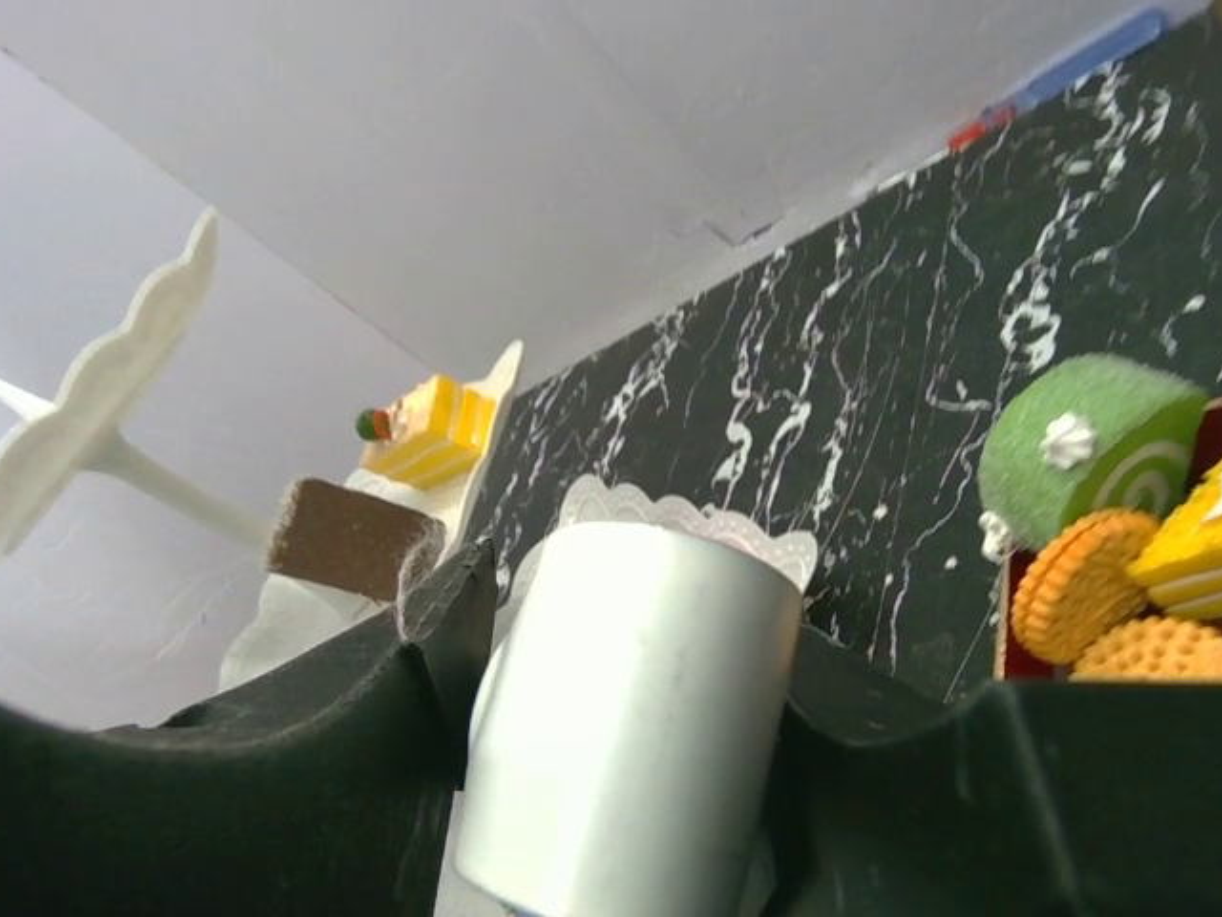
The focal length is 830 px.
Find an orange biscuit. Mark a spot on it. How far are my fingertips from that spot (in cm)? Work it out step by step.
Where the fingertips would meet: at (591, 565), depth: about 14.9 cm
Orange biscuit: at (1081, 593), depth: about 22.0 cm
Ahead = object depth - fingertip depth = 22.0 - 14.9 = 7.1 cm
Right of the fingertips: about 12.7 cm
Down from the fingertips: about 1.6 cm
Distance = sqrt(ahead^2 + right^2 + down^2) = sqrt(7.1^2 + 12.7^2 + 1.6^2) = 14.6 cm
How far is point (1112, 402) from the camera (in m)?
0.222
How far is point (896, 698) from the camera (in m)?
0.078
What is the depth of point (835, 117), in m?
0.525
